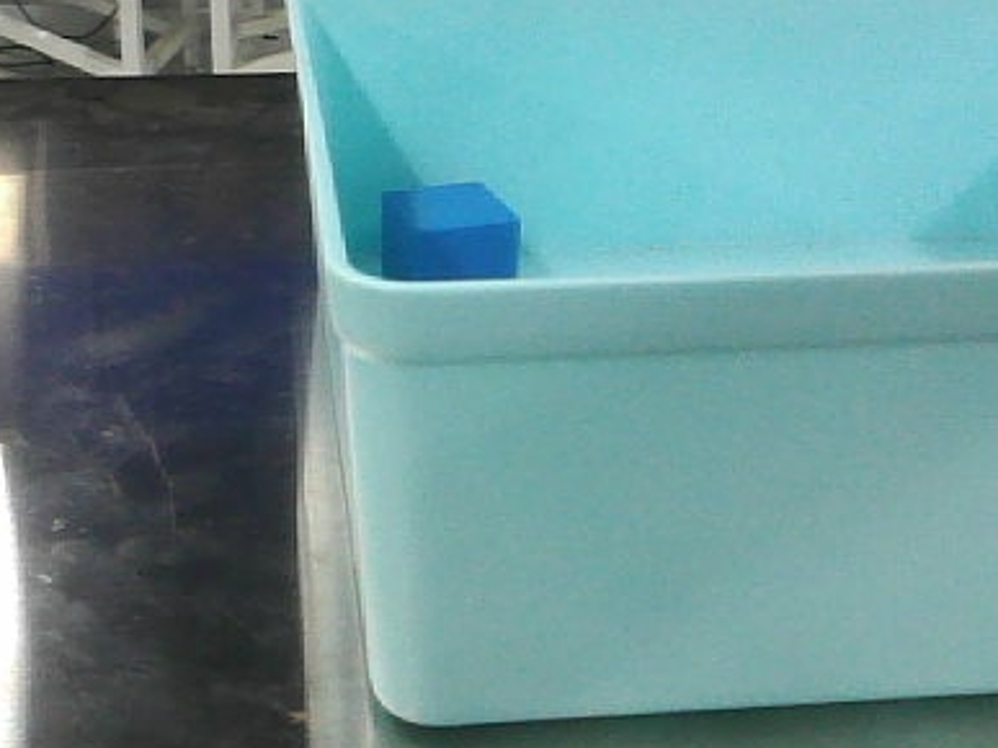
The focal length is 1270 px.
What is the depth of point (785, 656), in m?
0.248
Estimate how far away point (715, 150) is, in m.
0.447
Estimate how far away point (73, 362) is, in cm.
38.9
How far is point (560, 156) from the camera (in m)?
0.443
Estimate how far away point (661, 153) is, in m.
0.445
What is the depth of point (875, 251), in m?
0.461
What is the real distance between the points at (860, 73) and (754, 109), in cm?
3.9
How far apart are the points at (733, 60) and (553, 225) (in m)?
0.084
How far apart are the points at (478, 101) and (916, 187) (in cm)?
16.5
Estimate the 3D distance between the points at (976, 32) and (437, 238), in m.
0.211
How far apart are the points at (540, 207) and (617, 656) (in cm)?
22.7
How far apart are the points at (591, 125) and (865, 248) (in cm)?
11.4
